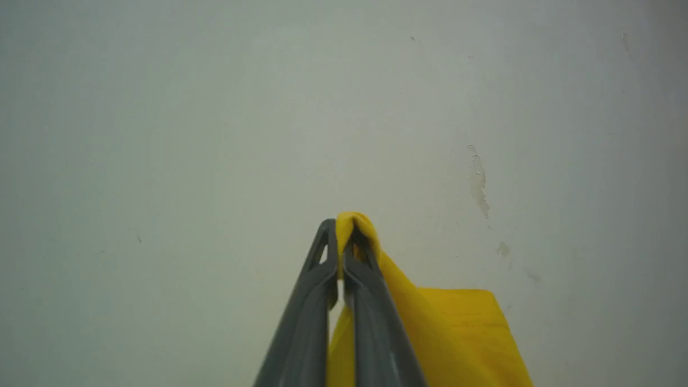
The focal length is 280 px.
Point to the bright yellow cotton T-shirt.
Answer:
(452, 329)

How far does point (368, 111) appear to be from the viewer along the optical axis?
10.90 inches

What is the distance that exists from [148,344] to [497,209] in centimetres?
35.5

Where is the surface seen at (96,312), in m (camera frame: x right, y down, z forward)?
(-0.225, 0.108, 0.248)

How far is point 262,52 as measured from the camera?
28.1 cm

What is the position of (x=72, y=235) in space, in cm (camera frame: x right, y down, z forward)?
(-26.1, 4.0, 26.1)

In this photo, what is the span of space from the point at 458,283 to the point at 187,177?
0.922 ft

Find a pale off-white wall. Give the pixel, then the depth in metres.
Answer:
[159, 132], 0.273 metres

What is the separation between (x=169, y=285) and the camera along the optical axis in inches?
10.07

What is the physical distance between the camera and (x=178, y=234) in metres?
0.26

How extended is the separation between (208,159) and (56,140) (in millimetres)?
158

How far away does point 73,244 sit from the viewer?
0.26 meters

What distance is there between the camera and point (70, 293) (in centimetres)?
25.2

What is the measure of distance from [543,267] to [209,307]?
325 mm

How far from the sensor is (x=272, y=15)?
28.5 cm

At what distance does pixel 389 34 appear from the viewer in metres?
0.29
